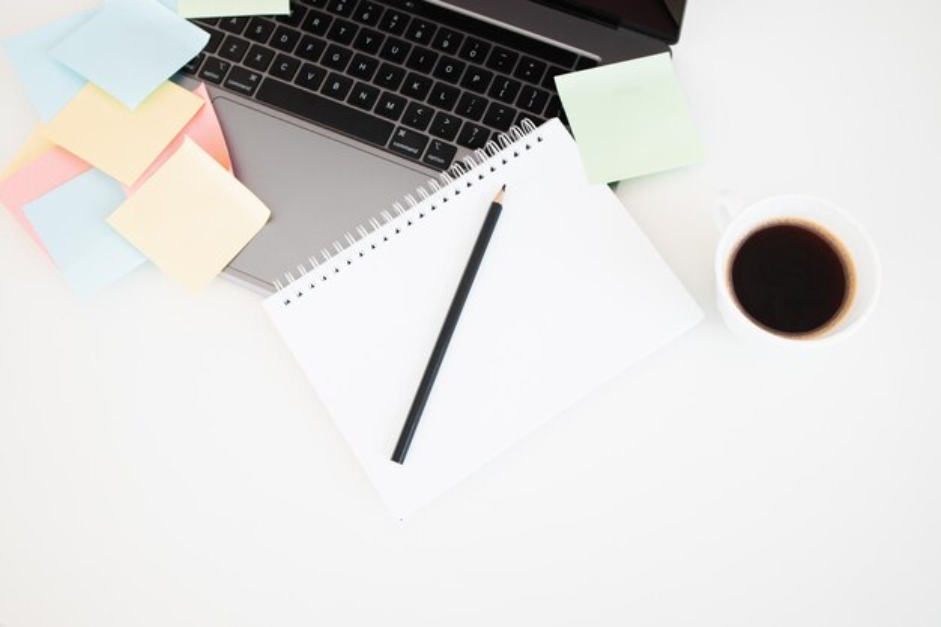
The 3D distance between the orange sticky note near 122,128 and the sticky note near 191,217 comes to 7.9 centimetres.
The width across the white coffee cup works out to 9.0 centimetres.
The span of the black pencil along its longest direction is 17.4 centimetres.
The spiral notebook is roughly 21.4 centimetres across.
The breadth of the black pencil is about 0.7 centimetres.
